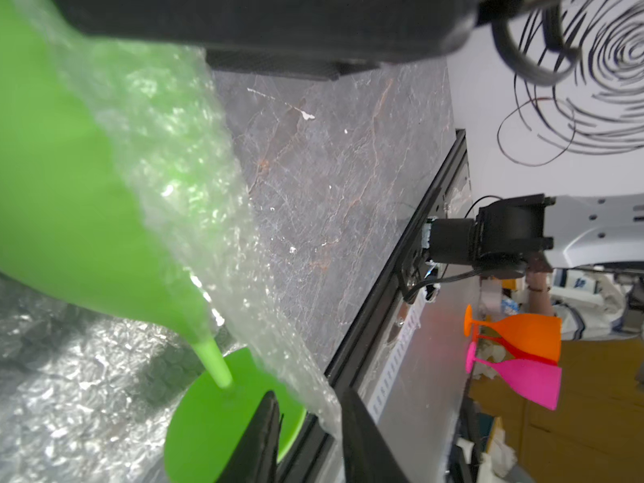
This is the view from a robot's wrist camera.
Which one is deeper in the image, the point at <59, 365> or the orange goblet near <523, 334>?
Answer: The orange goblet near <523, 334>
What is the depth value of the pink goblet near <519, 376>? Answer in centimeters.
Answer: About 60.2 cm
The point at <343, 219> closer than the point at <274, 398>? Answer yes or no.
Answer: No
quick q: the point at <312, 459> under 12 cm from the cam? Answer yes or no.
Answer: No
Compare the point at <111, 432> with the point at <383, 87>: which one is closer to the camera?
Answer: The point at <111, 432>
What's the camera depth reading for the point at <147, 343>? Answer in centimeters.
Answer: About 13.4 cm
What's the as-the-crow-flies distance from the pink goblet near <519, 376> to the point at <59, 365>? Answer in centimeters.
Answer: About 76.2 cm
